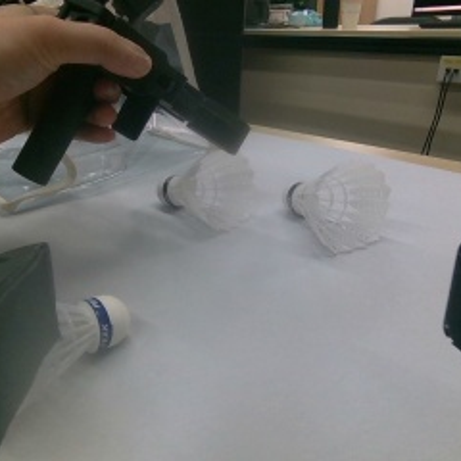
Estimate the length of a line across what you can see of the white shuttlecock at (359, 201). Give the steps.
True size: about 6.2 cm
Edges: (308, 224), (389, 189)
Size in pixels = sqrt((389 - 308)^2 + (224 - 189)^2) = 88 px
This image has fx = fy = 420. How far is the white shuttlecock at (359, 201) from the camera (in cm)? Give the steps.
Distance = focal length * true size / size in pixels = 420 * 6.2 / 88 = 29.6 cm
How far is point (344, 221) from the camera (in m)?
0.30
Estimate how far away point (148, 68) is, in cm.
23.3
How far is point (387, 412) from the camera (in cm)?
17.1
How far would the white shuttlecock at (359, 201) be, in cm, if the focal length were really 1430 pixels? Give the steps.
Distance = focal length * true size / size in pixels = 1430 * 6.2 / 88 = 100.8 cm
